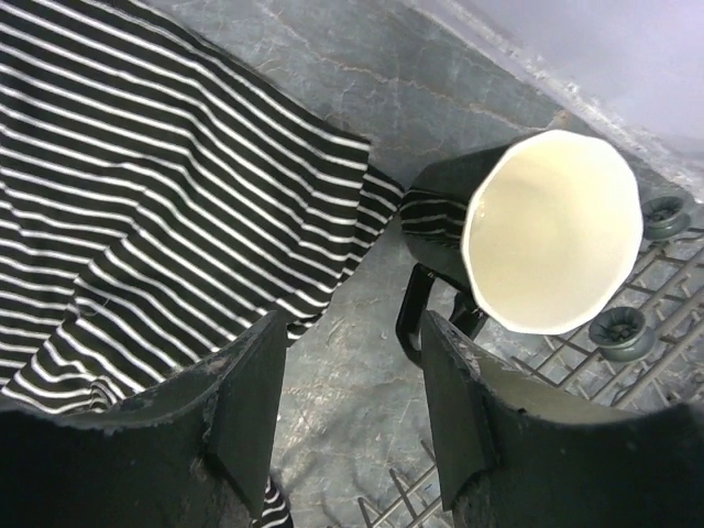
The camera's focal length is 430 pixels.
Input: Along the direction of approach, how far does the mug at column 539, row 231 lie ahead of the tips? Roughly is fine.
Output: about 7 cm
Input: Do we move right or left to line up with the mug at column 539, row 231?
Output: right
